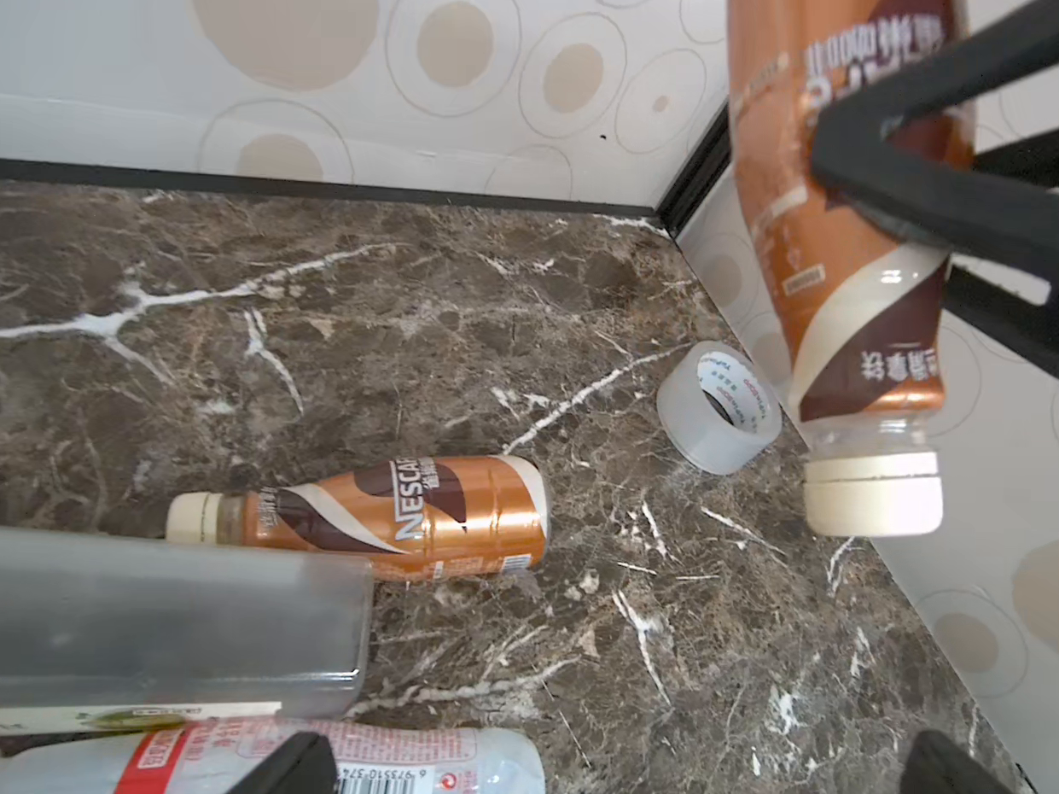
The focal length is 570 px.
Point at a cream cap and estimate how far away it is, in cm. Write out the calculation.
Location: (874, 495)
Opposite edges: (868, 456), (877, 536)
Size in pixels = √((877 − 868)² + (536 − 456)²) = 81 px
Physical size ≈ 1.9 cm
Depth = focal length × physical size ÷ size in pixels = 570 × 1.9 ÷ 81 = 13.4 cm
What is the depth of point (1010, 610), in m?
0.535
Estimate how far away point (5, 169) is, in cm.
31.5
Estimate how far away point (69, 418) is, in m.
0.264
